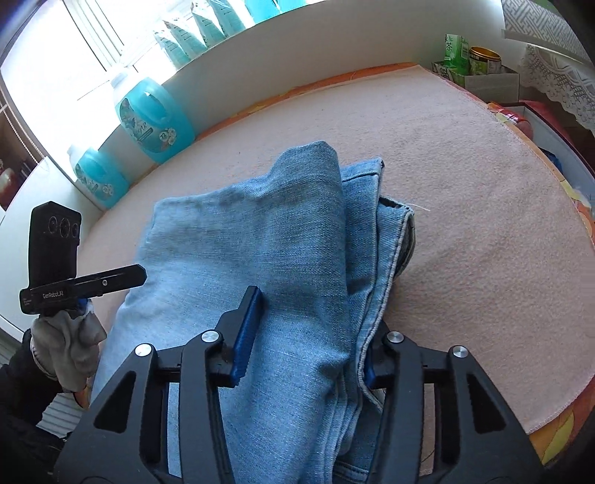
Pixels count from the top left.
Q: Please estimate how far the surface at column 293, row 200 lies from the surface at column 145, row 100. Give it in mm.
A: Roughly 554mm.
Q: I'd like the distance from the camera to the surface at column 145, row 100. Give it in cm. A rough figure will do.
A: 39cm or so.
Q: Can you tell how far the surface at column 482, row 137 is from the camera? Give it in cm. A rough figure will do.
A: 17cm from the camera.
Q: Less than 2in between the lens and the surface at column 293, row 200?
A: No.
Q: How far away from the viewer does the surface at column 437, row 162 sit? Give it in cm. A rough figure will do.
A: Close to 18cm.
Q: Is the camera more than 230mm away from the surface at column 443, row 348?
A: No.
